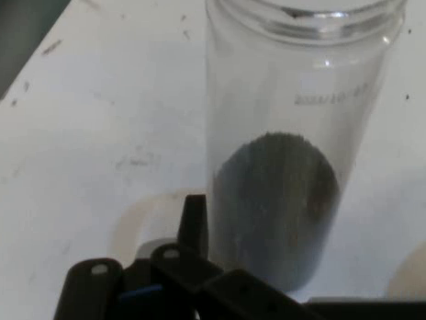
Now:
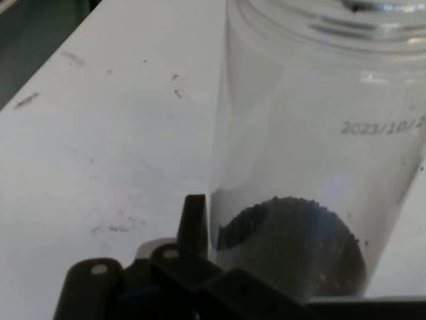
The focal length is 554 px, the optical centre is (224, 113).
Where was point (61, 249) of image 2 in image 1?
[92, 181]
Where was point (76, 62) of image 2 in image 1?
[93, 7]
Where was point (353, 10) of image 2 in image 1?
[294, 17]
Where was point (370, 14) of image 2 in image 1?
[307, 19]
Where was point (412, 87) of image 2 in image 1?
[348, 69]
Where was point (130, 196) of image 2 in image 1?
[148, 133]
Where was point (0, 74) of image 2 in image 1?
[23, 9]
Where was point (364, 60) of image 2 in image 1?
[307, 52]
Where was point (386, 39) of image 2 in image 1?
[321, 36]
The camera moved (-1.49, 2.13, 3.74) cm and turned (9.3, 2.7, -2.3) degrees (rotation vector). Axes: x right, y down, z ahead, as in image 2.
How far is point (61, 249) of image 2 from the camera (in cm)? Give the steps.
Match in image 1: (92, 181)
Lens distortion: small
With the camera's turn undone = (92, 181) rotated by (-9.3, -2.7, 2.3) degrees = (54, 270)
Shift in y = 270 - 249 = 21 px
Pixels from centre = 270 - 113 = 157 px
Depth = (focal length × move down - pixels from centre × move ahead) / shift = (554 × 2.13 - 157 × 3.74) / 21 = (1180.02 - 587.18) / 21 = 592.84 / 21 = 28.2 cm
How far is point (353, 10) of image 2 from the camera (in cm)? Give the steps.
Match in image 1: (294, 17)
Lens distortion: small
With the camera's turn undone = (294, 17) rotated by (-9.3, -2.7, 2.3) degrees = (269, 110)
Shift in y = 110 - 10 = 100 px
Pixels from centre = 110 - 113 = -3 px
Depth = (focal length × move down - pixels from centre × move ahead) / shift = (554 × 2.13 - (-3) × 3.74) / 100 = (1180.02 - (-11.22)) / 100 = 1191.24 / 100 = 11.9 cm
